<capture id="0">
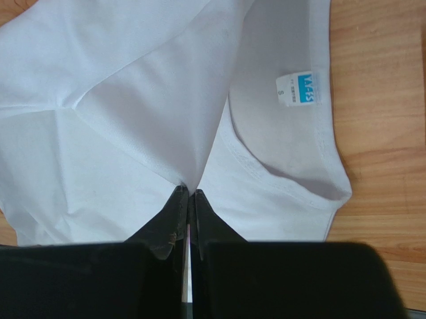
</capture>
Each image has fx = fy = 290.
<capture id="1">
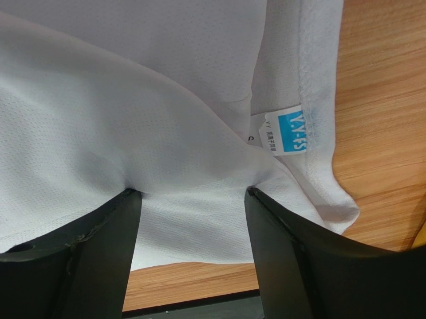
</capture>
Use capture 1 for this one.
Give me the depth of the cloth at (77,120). approximately 115 millimeters
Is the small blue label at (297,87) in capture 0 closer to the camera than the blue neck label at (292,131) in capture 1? no
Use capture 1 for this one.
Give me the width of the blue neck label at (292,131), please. approximately 20 millimeters
